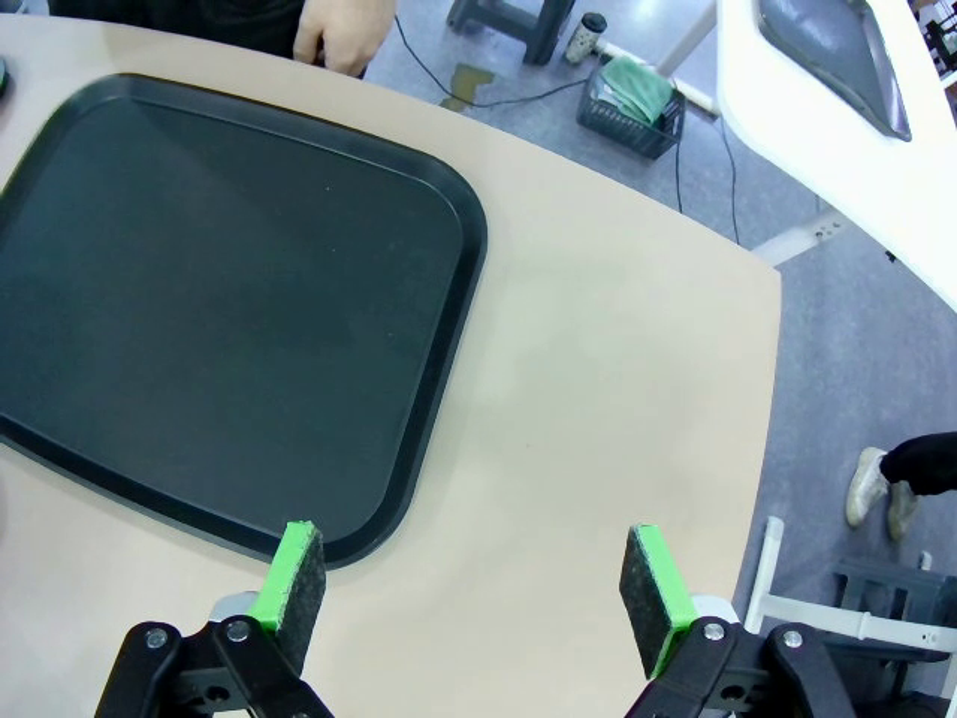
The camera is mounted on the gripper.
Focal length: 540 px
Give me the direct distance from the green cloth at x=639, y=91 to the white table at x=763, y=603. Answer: about 148.4 cm
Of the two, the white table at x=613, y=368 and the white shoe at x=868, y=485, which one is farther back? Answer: the white shoe
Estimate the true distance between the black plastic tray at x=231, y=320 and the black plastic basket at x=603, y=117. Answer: about 139.3 cm
